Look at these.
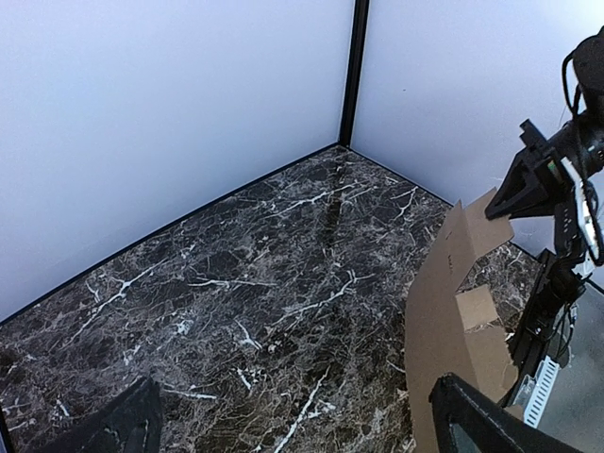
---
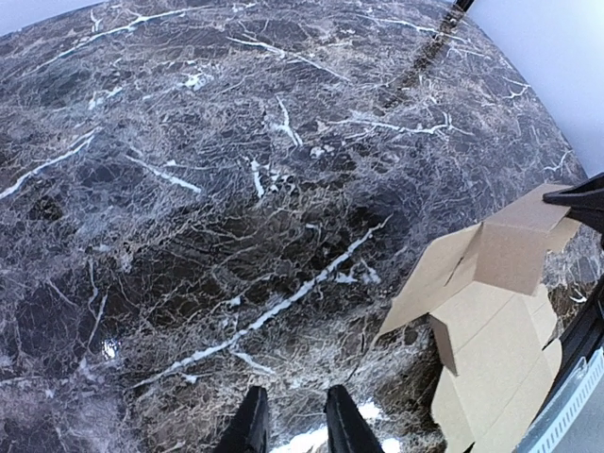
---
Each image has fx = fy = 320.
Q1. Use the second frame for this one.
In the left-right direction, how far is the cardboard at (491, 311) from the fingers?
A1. Right 0.208 meters.

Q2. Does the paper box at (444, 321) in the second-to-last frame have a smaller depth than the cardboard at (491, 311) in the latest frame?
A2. No.

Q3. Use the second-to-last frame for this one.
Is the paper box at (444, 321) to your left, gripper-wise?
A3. No.

